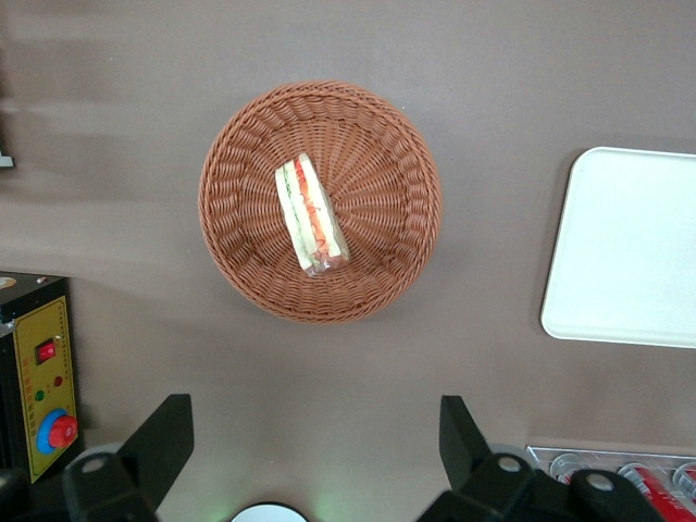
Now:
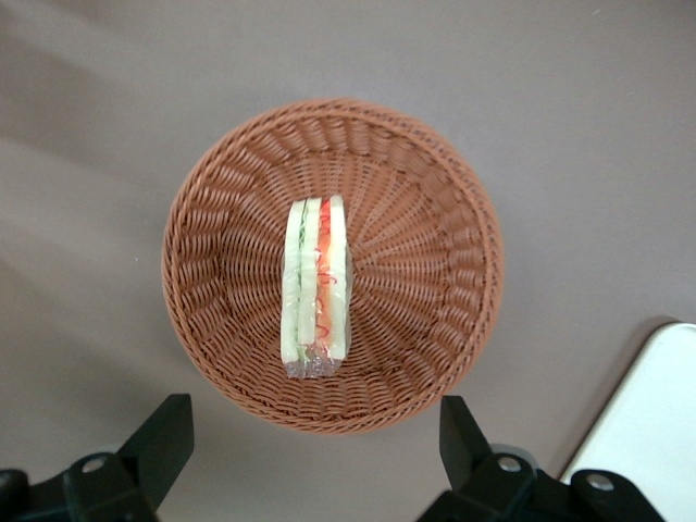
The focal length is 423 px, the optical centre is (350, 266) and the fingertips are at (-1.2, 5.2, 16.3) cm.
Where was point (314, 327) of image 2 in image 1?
[315, 241]
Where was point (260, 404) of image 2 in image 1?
[306, 313]
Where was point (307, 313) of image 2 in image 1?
[307, 235]
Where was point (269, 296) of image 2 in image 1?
[285, 241]
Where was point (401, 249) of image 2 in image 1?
[361, 173]
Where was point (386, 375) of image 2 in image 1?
[386, 266]
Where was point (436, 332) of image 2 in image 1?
[409, 223]
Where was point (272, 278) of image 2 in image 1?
[283, 228]
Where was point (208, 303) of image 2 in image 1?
[247, 261]
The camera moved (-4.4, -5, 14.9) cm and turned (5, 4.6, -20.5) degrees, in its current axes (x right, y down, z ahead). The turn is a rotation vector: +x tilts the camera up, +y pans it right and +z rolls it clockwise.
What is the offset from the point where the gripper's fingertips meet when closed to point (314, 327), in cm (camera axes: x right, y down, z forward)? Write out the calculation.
In image 1: (315, 241)
Lens distortion: small
Without the rotation = (315, 241) rotated by (-5, -4.6, 20.5) degrees = (286, 260)
Disparity in y = 260 - 327 = -67 px
Pixels from centre = 260 - 266 = -6 px
Depth = (focal length * move down - pixels from centre * move ahead) / disparity = (423 * (-5) - (-6) * 14.9) / (-67) = (-2115 - (-89.4)) / (-67) = -2025.6 / (-67) = 30.2 cm
Right of the camera = (x - centre x) * depth / focal length = (314 - 350) * 30.2 / 423 = -2.6 cm
Down from the camera = (y - centre y) * depth / focal length = (327 - 266) * 30.2 / 423 = 4.4 cm
Offset = (right, down, depth) - fingertips = (-2.6, 4.4, 30.2) - (-1.2, 5.2, 16.3) = (-1.4, -0.8, 13.9) cm
If I closed now, would that point be between the fingertips? no
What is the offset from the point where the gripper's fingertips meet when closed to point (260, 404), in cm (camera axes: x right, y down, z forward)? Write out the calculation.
In image 1: (306, 313)
Lens distortion: small
Without the rotation = (306, 313) rotated by (-5, -4.6, 20.5) degrees = (251, 326)
Disparity in y = 326 - 404 = -78 px
Pixels from centre = 326 - 266 = 60 px
Depth = (focal length * move down - pixels from centre * move ahead) / disparity = (423 * (-5) - 60 * 14.9) / (-78) = (-2115 - 894) / (-78) = -3009 / (-78) = 38.6 cm
Right of the camera = (x - centre x) * depth / focal length = (260 - 350) * 38.6 / 423 = -8.2 cm
Down from the camera = (y - centre y) * depth / focal length = (404 - 266) * 38.6 / 423 = 12.6 cm
Offset = (right, down, depth) - fingertips = (-8.2, 12.6, 38.6) - (-1.2, 5.2, 16.3) = (-7.0, 7.4, 22.3) cm
If I closed now, would that point be between the fingertips? no
